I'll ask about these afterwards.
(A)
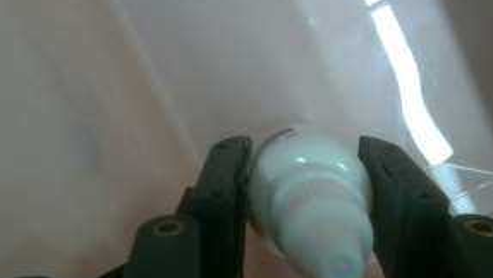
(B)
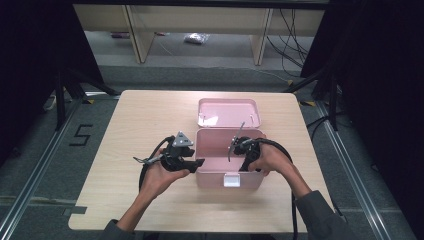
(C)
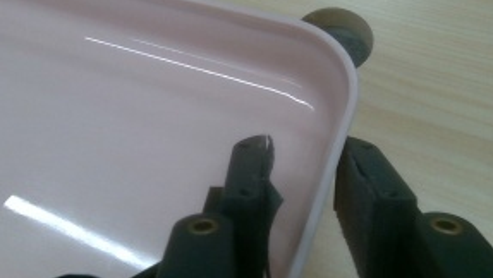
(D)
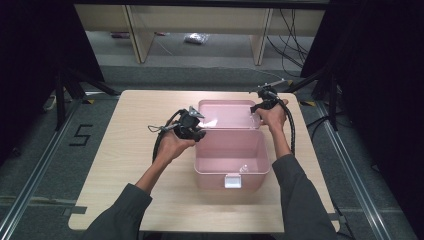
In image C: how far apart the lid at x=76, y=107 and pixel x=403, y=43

Around 18.4 cm, point to point.

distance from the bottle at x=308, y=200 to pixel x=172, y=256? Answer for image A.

It comes to 2.9 cm.

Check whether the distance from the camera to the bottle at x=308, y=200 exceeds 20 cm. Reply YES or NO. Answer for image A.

NO.

